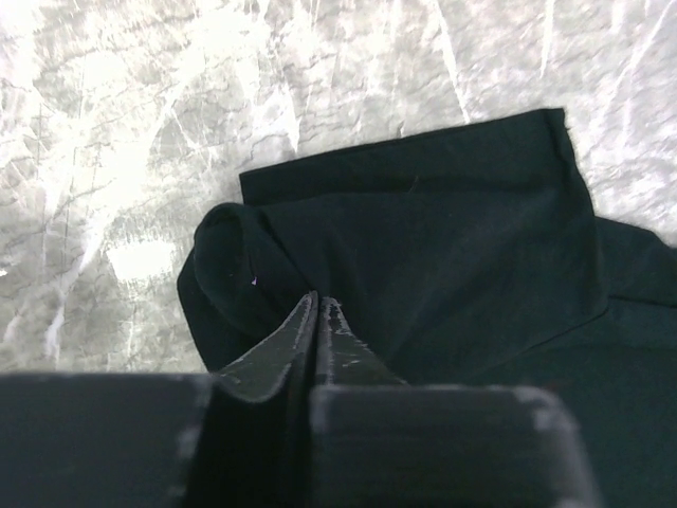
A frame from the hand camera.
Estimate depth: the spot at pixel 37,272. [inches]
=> 6.9 inches
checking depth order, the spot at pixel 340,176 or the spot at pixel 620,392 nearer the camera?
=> The spot at pixel 340,176
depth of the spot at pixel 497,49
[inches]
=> 9.5 inches
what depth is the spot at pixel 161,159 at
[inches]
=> 7.4 inches
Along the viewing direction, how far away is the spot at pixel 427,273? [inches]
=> 8.4 inches
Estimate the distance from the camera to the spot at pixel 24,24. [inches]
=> 6.6 inches
